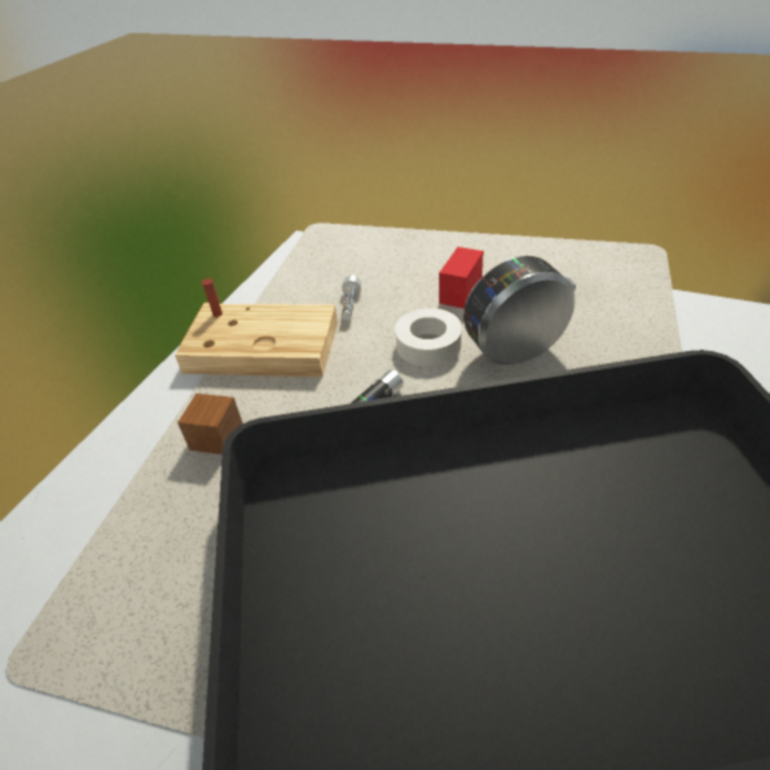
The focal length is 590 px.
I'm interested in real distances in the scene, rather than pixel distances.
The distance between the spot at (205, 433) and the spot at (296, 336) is 122 mm.
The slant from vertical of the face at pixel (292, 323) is 90 deg.
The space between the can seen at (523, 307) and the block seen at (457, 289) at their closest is 56 mm.
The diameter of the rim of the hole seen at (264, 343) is 20 mm.
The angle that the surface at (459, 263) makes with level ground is 0 deg.
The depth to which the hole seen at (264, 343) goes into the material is 3 mm.
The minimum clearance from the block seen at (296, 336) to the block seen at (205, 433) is 54 mm.
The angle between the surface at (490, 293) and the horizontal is 46 deg.
